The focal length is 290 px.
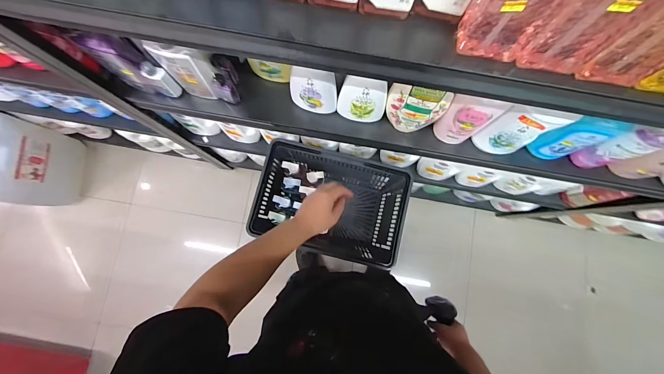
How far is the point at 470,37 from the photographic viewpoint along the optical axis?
14.43 inches

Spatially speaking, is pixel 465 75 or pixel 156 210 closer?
pixel 465 75

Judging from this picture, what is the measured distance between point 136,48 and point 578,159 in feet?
3.29

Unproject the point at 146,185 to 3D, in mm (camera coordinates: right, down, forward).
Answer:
(-1055, -6, 1661)

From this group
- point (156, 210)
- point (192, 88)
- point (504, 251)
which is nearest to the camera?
point (192, 88)

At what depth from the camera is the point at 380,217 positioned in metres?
1.13

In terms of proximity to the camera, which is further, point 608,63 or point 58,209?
point 58,209

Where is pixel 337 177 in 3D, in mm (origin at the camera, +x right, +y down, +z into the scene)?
(24, -38, 1177)

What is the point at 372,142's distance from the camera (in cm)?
79.9

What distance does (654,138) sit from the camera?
0.54m

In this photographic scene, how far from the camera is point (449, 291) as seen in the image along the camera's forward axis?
1525 mm

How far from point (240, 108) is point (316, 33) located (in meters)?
0.40

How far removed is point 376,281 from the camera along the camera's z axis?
0.57 m

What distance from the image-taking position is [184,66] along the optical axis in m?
0.59

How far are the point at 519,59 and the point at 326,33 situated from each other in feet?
0.85

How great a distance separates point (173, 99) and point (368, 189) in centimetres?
72.9

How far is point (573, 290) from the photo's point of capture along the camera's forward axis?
1.53m

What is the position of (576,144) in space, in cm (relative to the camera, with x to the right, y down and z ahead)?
(51.7, -9.0, 61.9)

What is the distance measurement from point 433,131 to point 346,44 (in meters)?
0.38

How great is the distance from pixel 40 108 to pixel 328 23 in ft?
4.08

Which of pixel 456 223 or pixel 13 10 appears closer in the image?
pixel 13 10

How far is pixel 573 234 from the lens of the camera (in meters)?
1.60

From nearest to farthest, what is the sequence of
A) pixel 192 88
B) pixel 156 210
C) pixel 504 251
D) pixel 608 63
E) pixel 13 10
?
pixel 608 63
pixel 13 10
pixel 192 88
pixel 156 210
pixel 504 251
